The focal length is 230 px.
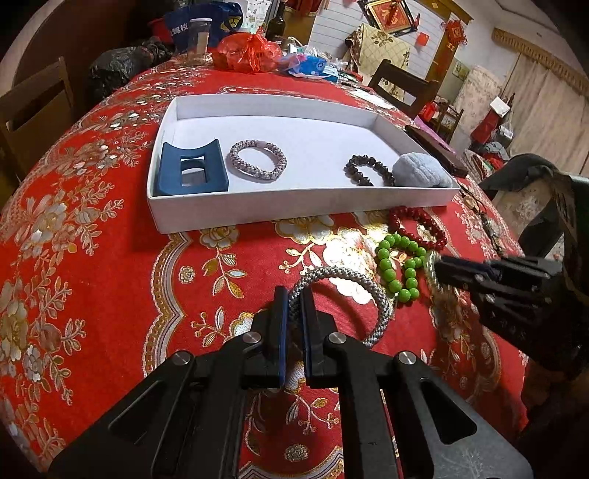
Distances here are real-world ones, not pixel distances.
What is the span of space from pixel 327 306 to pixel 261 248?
5.8 centimetres

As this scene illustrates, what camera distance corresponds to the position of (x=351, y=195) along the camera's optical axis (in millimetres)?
169

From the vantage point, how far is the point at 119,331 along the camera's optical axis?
0.094 metres

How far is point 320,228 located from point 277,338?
111 millimetres

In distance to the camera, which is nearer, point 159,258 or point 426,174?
point 159,258

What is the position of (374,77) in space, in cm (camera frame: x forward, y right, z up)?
(82.8, 40.3, 78.7)

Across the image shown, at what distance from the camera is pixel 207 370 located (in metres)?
0.063

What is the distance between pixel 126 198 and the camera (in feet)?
0.496

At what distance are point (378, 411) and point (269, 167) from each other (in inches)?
7.98

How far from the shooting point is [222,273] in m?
0.134

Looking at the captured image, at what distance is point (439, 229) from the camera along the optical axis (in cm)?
20.5

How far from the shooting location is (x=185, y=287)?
123 millimetres

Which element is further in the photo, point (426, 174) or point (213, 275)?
point (426, 174)

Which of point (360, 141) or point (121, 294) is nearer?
point (121, 294)

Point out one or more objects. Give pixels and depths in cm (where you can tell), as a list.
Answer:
- red-and-gold floral tablecloth (110, 295): 10.4 cm
- grey-and-white braided cord bracelet (367, 285)

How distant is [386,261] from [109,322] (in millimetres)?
191

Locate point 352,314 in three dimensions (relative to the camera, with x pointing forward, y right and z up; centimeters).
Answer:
(13.5, 3.9, -4.6)

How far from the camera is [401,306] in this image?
146 mm
